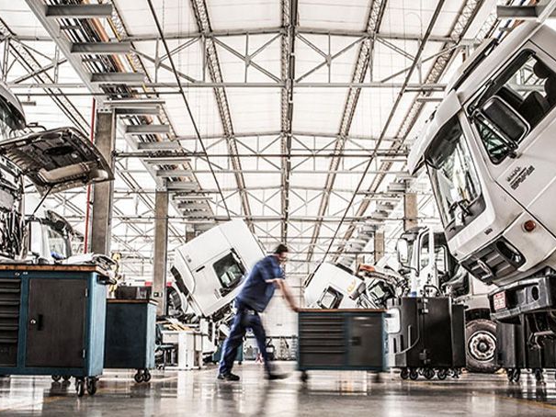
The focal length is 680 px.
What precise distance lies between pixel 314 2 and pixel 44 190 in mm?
6790

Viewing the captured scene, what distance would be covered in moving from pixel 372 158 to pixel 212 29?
18.3 feet

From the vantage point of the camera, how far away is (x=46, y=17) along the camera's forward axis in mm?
10561

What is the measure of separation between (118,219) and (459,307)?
707 inches

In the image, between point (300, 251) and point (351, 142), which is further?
point (300, 251)

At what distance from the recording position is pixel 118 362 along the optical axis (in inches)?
304

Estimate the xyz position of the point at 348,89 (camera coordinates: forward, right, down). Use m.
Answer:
(15.44, 1.61, -2.71)

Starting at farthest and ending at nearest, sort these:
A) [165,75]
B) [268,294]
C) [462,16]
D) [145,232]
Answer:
1. [145,232]
2. [165,75]
3. [462,16]
4. [268,294]

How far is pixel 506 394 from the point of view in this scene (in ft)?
21.6

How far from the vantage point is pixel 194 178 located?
69.2 feet

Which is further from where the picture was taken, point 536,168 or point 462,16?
point 462,16

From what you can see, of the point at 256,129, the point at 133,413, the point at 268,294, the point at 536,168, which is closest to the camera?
the point at 133,413

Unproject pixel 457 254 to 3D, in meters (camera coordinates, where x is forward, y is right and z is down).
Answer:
(6.44, 1.71, 0.44)

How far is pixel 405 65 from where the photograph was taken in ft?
45.4

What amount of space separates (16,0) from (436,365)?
905 centimetres

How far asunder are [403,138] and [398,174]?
78.9 inches

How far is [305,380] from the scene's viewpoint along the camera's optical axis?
343 inches

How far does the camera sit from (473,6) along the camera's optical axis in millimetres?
11566

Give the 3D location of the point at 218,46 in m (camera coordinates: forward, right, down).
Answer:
(13.66, -1.20, -3.27)

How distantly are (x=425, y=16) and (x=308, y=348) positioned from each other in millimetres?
6517

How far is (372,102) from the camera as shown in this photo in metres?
15.9

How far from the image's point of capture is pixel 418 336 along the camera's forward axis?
916 cm

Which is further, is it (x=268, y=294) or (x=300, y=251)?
(x=300, y=251)
